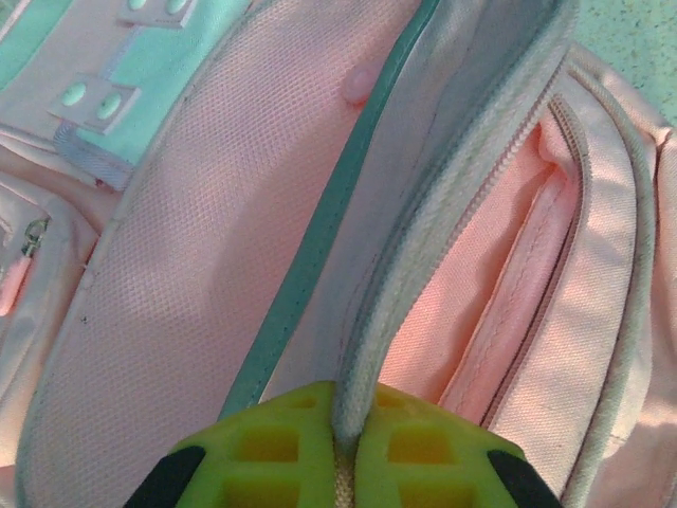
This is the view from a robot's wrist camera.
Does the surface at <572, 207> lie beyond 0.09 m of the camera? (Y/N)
Y
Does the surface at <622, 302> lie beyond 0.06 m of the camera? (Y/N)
Y
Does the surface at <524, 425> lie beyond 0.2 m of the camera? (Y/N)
N
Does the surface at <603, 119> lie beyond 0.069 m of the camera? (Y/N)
Y
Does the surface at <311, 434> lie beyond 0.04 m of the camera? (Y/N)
Y
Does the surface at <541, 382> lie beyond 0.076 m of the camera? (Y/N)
Y
